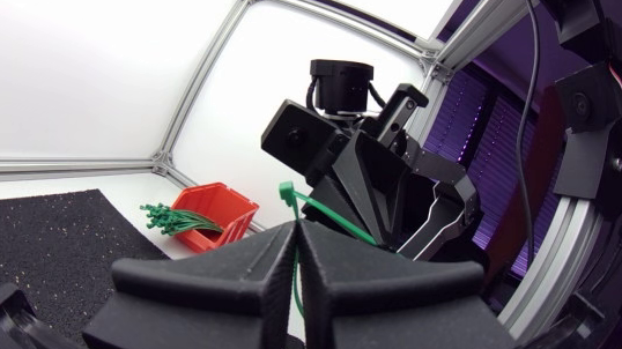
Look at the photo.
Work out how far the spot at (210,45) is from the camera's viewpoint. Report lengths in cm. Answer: about 80.0cm
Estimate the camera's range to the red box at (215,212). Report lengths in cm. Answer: about 73.2cm
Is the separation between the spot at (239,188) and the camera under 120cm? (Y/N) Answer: Y
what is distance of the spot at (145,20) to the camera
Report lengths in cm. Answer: about 49.5cm
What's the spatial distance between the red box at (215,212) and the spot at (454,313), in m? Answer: about 0.764m
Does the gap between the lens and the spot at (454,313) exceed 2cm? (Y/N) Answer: Y
